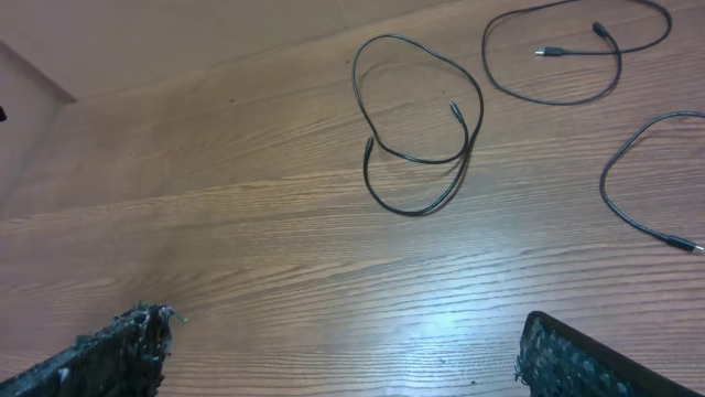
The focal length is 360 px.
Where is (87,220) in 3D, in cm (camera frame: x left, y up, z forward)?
(54.8, -4.8, 74.0)

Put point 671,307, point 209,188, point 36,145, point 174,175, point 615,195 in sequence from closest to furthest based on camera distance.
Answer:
point 671,307, point 615,195, point 209,188, point 174,175, point 36,145

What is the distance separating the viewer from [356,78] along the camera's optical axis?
0.695 metres

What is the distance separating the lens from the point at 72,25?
32.13 inches

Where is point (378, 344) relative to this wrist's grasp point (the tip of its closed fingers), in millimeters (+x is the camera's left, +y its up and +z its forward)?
(-36, -149, 349)

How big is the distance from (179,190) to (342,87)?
0.376 metres

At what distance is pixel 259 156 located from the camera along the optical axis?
67.2 cm

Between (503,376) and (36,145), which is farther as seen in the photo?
(36,145)

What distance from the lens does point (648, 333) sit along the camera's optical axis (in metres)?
0.366

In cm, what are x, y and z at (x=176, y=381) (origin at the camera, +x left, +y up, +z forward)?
(24.5, -26.2, 50.3)

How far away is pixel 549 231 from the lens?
44.6cm

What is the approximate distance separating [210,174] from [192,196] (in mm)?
54

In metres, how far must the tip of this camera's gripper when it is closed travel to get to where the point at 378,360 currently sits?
0.379

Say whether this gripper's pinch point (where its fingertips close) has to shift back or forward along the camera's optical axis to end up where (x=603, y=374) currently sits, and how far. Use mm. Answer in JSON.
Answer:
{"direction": "back", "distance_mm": 29}

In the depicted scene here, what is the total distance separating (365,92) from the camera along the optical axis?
0.668 m

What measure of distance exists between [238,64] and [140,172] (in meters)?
0.333

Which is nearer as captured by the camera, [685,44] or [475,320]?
[475,320]

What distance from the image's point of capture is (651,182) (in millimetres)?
436

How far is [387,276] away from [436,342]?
0.103 m

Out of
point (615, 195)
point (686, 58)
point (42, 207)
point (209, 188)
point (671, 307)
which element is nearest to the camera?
point (671, 307)

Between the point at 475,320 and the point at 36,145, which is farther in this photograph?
the point at 36,145

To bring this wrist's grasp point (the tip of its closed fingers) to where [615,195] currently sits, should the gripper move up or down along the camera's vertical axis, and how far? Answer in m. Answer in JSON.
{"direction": "up", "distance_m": 0.036}

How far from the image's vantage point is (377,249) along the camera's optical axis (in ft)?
1.661

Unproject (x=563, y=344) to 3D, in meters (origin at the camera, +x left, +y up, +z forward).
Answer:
(-0.046, -0.032, 0.077)

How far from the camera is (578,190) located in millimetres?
459

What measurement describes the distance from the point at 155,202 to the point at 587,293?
2.374 feet

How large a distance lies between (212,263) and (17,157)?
2.502 ft
